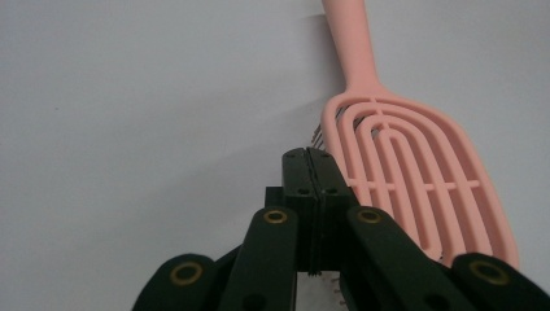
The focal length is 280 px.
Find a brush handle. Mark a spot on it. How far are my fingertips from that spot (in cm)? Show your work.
Where the fingertips would meet: at (299, 174), depth ≈ 11.4 cm
Brush handle: at (346, 16), depth ≈ 17.9 cm
Ahead = object depth - fingertip depth = 17.9 - 11.4 = 6.5 cm
Right of the fingertips ≈ 3.6 cm
Down from the fingertips ≈ -9.7 cm
Total distance = √(ahead² + right² + down²) = √(6.5² + 3.6² + (-9.7)²) = 12.2 cm
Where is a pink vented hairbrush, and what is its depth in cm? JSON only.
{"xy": [401, 150], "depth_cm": 11.8}
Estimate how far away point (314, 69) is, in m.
0.194
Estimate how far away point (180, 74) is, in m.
0.182
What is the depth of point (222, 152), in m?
0.157
